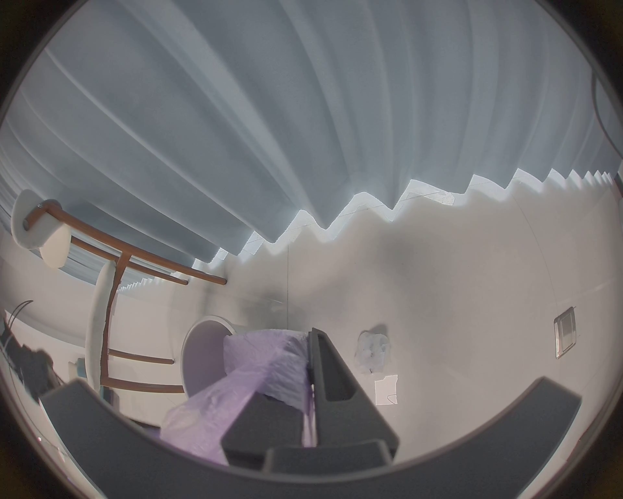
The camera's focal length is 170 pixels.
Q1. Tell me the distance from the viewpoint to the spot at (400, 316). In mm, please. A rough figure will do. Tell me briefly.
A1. Depth: 370 millimeters.

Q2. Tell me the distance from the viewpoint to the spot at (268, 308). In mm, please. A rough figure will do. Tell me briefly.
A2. Depth: 530 millimeters.

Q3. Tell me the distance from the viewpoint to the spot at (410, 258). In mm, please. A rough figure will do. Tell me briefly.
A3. Depth: 415 millimeters.

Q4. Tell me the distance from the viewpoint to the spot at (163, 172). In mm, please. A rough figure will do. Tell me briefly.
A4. Depth: 331 millimeters.

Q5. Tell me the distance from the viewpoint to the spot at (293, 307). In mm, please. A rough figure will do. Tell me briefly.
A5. Depth: 496 millimeters.

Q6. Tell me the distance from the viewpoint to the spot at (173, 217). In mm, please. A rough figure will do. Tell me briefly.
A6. Depth: 406 millimeters.

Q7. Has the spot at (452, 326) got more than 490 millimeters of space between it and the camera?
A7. Nope

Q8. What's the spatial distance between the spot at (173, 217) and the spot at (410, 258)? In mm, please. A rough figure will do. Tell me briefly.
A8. Around 683 millimeters, point to point.

